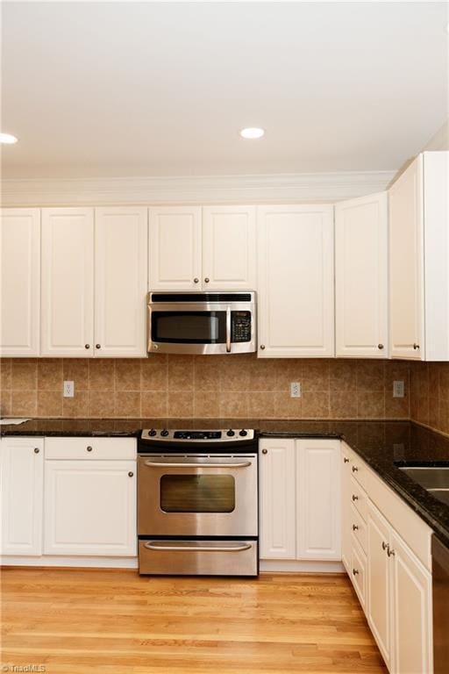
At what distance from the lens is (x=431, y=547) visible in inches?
61.0

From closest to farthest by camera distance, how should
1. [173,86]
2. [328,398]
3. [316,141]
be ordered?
[173,86] → [316,141] → [328,398]

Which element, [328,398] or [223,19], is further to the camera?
[328,398]

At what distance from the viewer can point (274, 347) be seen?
341 cm

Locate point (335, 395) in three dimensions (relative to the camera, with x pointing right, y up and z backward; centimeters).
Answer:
(79, -42, -369)

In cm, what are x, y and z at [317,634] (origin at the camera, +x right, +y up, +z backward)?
(46, -146, -253)

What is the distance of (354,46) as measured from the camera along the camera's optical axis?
2104mm

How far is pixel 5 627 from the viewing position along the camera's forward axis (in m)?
2.62

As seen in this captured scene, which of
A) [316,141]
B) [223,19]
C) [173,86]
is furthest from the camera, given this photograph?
[316,141]

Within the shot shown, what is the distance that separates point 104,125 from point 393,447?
91.9 inches

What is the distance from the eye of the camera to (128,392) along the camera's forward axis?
378cm

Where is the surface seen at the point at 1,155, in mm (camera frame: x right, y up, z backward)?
(-1444, 1172, -3342)

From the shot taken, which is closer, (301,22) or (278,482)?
(301,22)

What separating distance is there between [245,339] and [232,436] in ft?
2.07

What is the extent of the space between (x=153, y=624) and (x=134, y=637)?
0.46ft

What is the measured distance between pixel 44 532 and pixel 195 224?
221cm

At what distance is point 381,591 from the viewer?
2.15 metres

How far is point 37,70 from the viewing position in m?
2.30

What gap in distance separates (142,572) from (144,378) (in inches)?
50.9

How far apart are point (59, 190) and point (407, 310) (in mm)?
2601

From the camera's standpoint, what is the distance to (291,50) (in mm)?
2127

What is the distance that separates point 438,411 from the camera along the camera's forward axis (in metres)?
3.10

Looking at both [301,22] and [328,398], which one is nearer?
[301,22]
